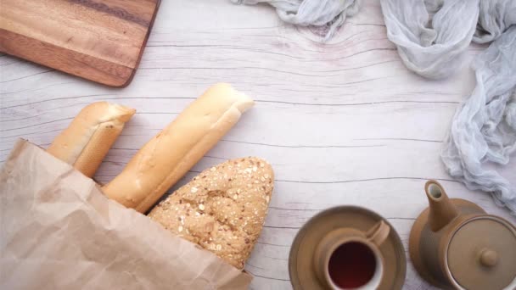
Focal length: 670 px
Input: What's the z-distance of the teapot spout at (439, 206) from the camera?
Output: 73.4 centimetres.
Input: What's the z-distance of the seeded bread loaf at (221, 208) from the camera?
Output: 82.2 centimetres.
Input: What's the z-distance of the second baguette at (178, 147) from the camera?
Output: 84.4 centimetres.
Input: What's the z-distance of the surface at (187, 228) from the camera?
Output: 81.1 centimetres.
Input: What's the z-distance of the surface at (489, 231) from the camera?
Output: 74.4 centimetres.
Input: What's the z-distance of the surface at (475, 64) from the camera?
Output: 89.0 centimetres.
